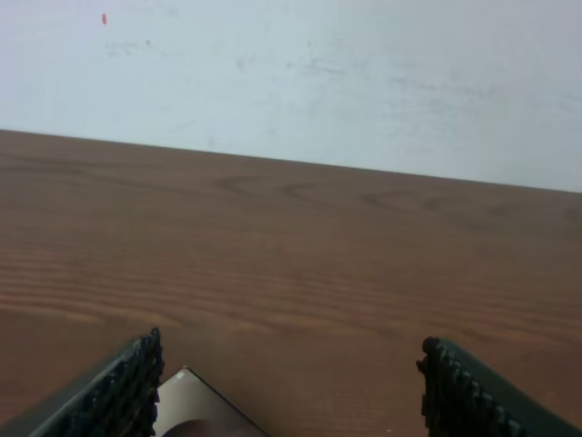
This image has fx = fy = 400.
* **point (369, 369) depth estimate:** 29.9 cm
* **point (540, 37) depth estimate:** 55.0 cm
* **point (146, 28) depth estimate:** 51.7 cm
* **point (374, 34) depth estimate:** 53.6 cm
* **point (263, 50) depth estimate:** 53.9 cm
